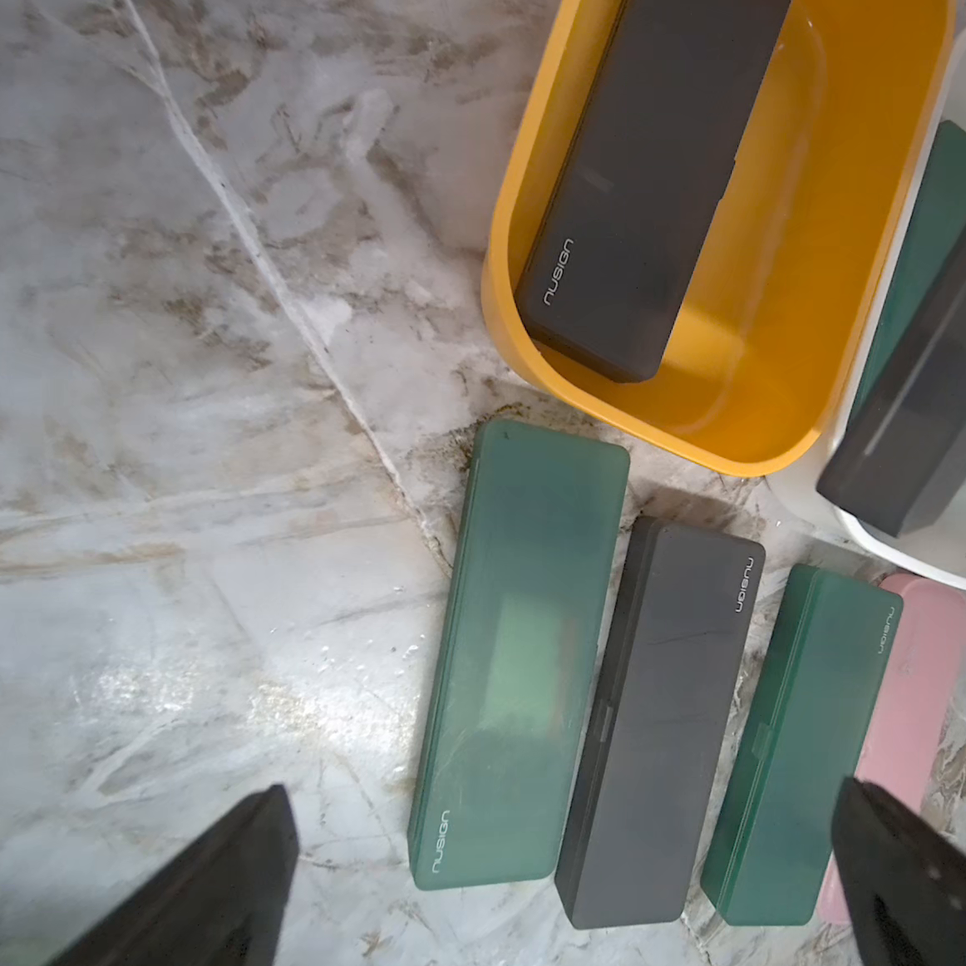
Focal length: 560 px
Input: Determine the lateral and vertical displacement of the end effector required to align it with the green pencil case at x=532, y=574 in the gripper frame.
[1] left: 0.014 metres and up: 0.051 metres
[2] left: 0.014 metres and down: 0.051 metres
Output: 2
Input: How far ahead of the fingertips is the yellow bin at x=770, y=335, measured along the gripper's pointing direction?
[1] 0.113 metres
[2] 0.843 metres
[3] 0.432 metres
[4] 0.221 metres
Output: 4
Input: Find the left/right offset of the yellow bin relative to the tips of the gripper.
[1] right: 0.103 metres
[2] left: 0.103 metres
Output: 1
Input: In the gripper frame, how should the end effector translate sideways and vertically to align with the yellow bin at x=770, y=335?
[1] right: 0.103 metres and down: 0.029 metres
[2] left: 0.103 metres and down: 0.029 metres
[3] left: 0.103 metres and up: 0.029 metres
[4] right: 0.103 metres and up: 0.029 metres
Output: 4
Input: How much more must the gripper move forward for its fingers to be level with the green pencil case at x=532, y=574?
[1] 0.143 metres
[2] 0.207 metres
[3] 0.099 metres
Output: 1
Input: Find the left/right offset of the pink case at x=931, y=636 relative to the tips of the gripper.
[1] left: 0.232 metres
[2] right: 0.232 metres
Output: 2
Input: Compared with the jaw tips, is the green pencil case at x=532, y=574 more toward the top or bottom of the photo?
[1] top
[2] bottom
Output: 1
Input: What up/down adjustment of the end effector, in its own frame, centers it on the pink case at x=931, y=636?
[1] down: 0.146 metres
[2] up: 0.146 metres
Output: 1
